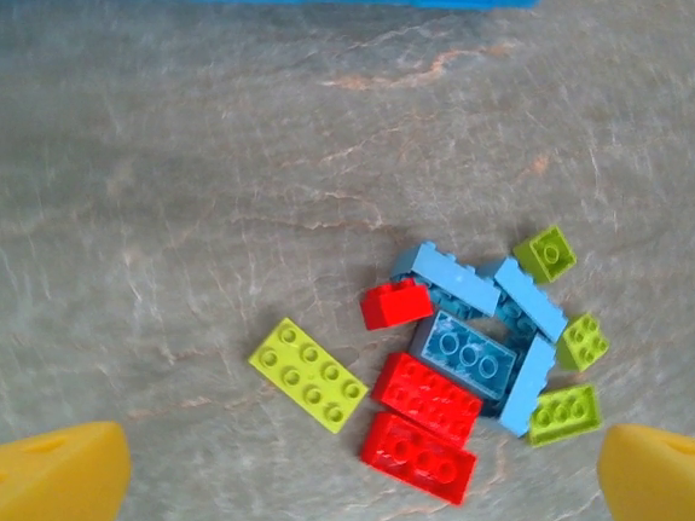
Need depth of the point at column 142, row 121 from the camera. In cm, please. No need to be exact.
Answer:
28cm
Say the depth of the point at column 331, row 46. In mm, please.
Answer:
332mm
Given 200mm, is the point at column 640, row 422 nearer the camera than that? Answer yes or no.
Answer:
no
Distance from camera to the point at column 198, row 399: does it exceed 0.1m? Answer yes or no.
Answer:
yes
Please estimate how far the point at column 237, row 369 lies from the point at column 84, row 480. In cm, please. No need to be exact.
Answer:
19cm
